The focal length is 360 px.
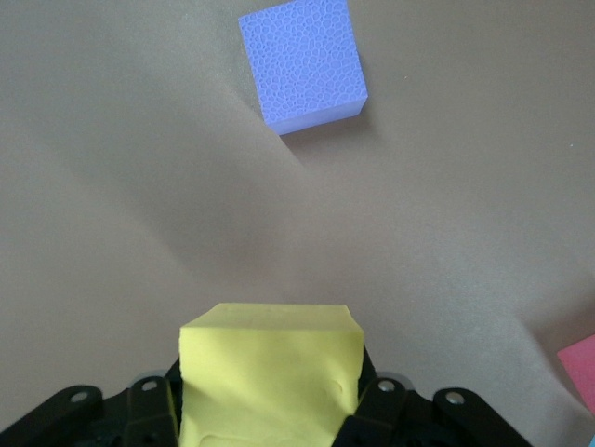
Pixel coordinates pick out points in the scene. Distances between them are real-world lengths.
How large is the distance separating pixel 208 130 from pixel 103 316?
0.585ft

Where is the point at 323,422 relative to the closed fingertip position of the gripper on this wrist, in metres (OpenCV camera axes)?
(0.018, 0.002, -0.046)

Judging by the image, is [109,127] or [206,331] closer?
[206,331]

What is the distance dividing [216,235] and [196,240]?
1.7 cm

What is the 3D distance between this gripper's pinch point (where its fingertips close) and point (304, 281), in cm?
12.5

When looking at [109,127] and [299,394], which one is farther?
[109,127]

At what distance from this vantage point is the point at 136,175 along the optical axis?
0.916ft

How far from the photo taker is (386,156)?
0.878 ft

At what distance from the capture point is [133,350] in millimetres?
305

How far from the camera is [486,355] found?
0.289 metres

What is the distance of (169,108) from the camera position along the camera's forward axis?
27.0 centimetres

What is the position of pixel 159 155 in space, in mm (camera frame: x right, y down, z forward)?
(-108, -55, 276)

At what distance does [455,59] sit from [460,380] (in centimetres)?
24.9

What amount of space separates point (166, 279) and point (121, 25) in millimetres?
194

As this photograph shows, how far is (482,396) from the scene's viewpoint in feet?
0.970

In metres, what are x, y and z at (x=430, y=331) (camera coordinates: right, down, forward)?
(0.105, 0.083, 0.288)

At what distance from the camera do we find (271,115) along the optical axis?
21.0 centimetres

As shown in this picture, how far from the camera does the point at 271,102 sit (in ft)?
0.685

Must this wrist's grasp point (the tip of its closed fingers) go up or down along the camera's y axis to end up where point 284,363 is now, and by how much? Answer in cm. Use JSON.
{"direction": "up", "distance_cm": 1.8}

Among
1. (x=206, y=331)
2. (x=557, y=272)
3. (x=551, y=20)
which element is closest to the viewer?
(x=206, y=331)

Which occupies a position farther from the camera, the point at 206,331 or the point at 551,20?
the point at 551,20

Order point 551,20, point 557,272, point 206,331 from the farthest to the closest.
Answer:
point 557,272, point 551,20, point 206,331

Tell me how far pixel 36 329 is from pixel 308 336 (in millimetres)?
300

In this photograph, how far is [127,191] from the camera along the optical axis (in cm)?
28.2

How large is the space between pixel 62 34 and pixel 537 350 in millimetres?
439

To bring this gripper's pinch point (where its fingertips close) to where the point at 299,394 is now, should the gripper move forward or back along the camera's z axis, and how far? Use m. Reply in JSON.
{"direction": "back", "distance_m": 0.046}

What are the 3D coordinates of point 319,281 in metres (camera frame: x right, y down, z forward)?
(0.015, 0.043, 0.286)
